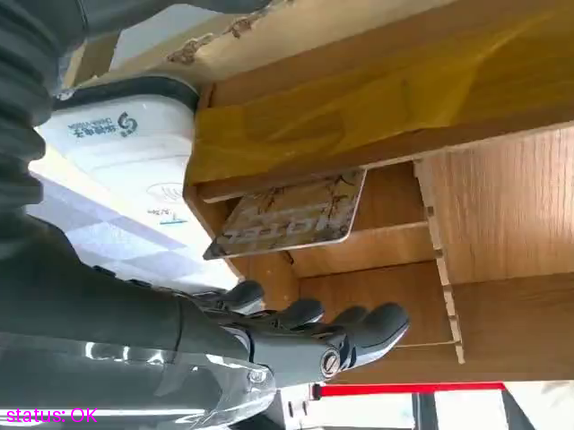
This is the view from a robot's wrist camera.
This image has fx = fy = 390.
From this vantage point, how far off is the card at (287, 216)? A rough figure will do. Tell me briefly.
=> The depth is 14 cm.
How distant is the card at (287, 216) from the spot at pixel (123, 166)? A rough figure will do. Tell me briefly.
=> Straight line: 13 cm.
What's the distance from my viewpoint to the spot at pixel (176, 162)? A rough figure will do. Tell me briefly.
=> Maybe 22 cm.
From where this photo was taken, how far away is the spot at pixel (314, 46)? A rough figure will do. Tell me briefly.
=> Around 18 cm.
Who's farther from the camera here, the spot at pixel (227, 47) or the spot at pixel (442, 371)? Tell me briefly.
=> The spot at pixel (442, 371) is more distant.
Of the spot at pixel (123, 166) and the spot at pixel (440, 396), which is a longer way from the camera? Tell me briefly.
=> The spot at pixel (440, 396) is the more distant one.
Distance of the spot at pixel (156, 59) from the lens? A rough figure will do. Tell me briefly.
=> 19 cm or so.
